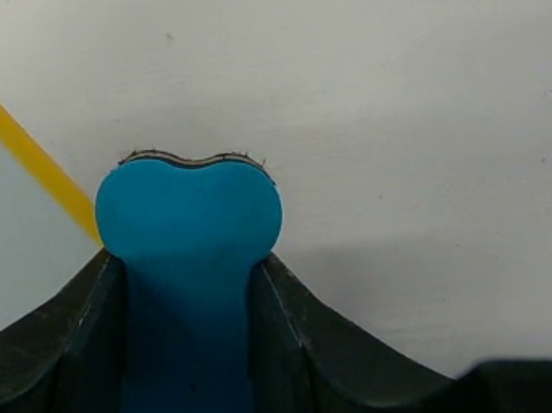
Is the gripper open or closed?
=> It appears to be closed on an object held between its fingers.
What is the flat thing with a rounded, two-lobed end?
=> A blue bone-shaped piece, exact use unclear
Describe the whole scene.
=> A blue piece with a two-lobed end sits between dark gripper fingers at the bottom of the view. Behind it is a plain, pale grey surface with a few small marks. A yellow stripe runs diagonally across the left side.
Is the spot at 460,5 located more distant from the camera compared to the spot at pixel 189,216?
=> yes
